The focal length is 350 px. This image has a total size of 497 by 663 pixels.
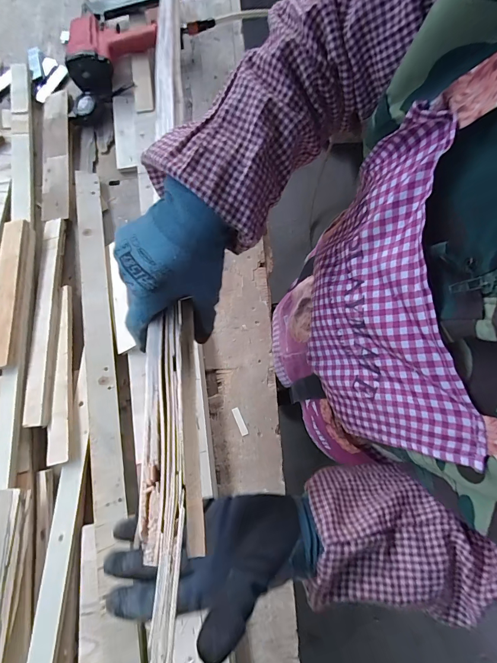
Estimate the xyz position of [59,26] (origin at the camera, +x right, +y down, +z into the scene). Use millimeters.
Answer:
(-456, -735, 838)

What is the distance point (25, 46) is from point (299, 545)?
1190 mm

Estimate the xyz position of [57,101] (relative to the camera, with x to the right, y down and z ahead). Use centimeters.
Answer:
(-43.4, -52.2, 78.7)

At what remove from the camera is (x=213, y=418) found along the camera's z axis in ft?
2.100

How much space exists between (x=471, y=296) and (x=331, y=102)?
188mm

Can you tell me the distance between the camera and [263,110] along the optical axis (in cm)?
24.5

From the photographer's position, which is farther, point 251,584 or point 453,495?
point 453,495

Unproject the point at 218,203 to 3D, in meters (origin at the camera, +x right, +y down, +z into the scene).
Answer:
(-0.021, -0.091, 0.248)

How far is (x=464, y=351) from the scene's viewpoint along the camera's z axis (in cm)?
22.2

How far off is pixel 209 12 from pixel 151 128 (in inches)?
15.53

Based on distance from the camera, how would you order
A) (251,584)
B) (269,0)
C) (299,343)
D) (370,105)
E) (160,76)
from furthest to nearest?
(269,0)
(160,76)
(299,343)
(370,105)
(251,584)

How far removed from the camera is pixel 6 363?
0.617 meters

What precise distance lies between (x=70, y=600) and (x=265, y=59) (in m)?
0.752

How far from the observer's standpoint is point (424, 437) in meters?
0.246

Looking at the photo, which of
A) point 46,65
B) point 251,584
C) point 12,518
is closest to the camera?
point 251,584

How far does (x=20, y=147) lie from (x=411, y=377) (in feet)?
2.998

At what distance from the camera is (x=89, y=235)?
702 mm

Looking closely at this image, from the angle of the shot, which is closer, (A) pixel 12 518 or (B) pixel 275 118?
(B) pixel 275 118

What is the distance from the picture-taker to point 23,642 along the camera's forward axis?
1.707 feet

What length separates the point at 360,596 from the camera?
257 millimetres

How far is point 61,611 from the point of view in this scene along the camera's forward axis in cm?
53.9

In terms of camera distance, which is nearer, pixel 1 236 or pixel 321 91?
pixel 321 91

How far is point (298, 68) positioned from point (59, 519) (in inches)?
27.27
